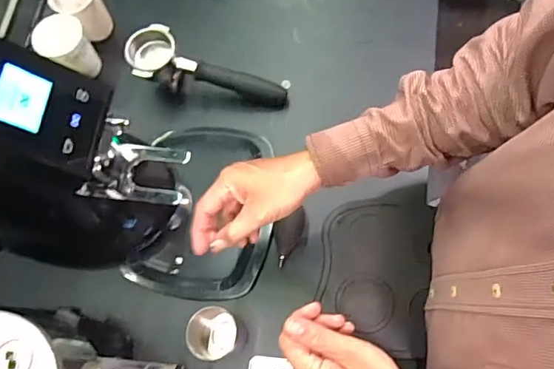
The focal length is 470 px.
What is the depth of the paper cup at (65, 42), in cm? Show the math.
Endpoints: (31, 32), (101, 63)
True size ≈ 11.2 cm
Size in the image = √((101 - 31)² + (63 - 32)²) = 77 px
Distance from the camera = focal length × true size / size in the image = 470 × 11.2 / 77 = 68.4 cm
